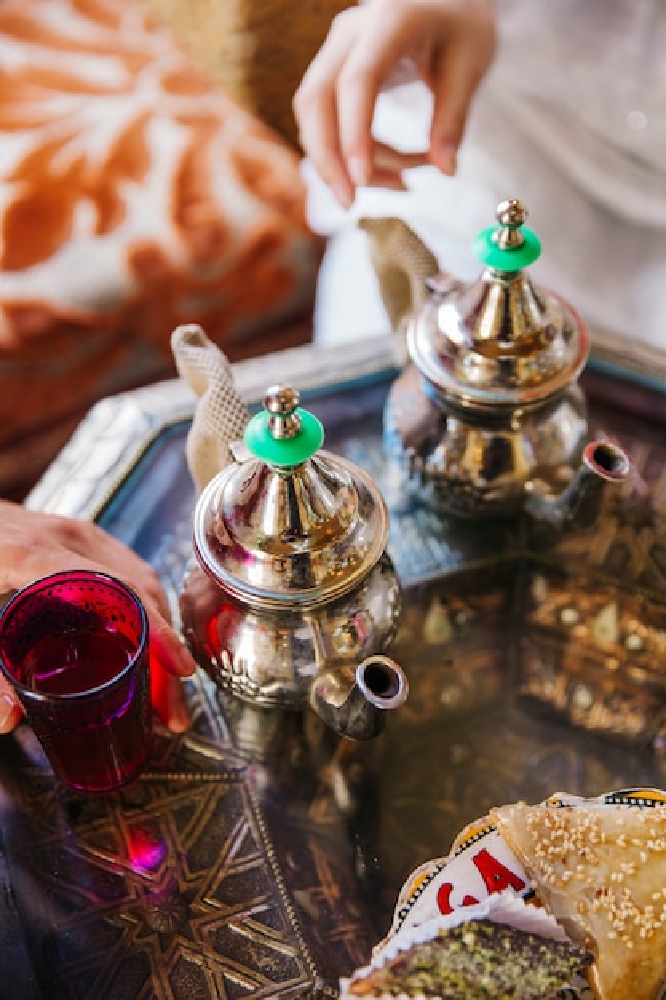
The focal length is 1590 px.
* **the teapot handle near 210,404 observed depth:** 80.0 cm
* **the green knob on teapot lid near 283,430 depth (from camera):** 69.3 cm
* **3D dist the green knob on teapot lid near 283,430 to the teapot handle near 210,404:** 11.6 cm
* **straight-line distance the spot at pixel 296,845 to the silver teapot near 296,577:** 15.3 cm
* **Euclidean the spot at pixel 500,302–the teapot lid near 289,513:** 16.8 cm
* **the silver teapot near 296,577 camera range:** 71.8 cm
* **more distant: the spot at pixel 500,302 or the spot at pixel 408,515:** the spot at pixel 408,515
